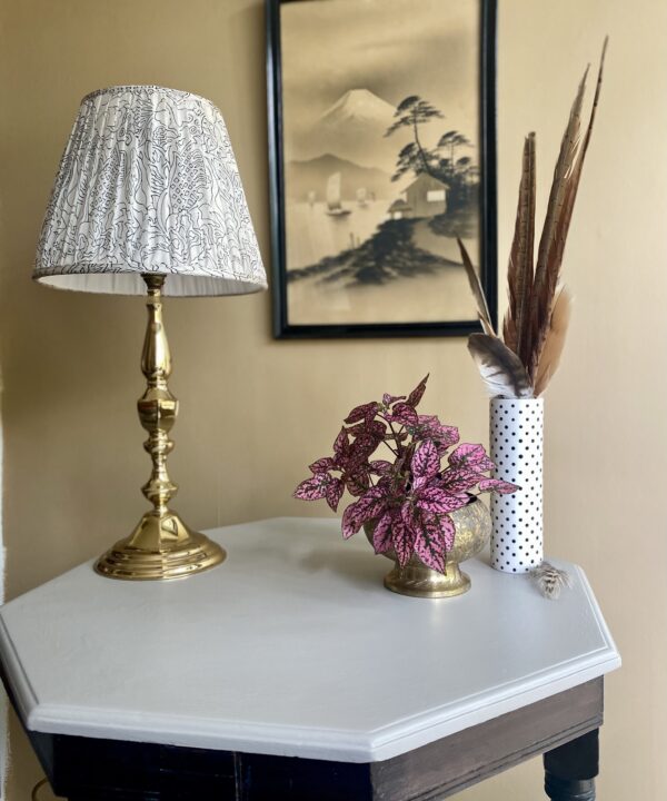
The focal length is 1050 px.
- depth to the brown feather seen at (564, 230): 99.0 centimetres
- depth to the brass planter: 95.2 centimetres
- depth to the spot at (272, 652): 85.7 centimetres
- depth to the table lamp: 94.5 centimetres
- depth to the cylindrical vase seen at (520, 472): 102.4 centimetres
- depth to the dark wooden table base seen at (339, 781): 77.0 centimetres
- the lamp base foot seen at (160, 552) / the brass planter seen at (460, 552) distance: 30.1 centimetres
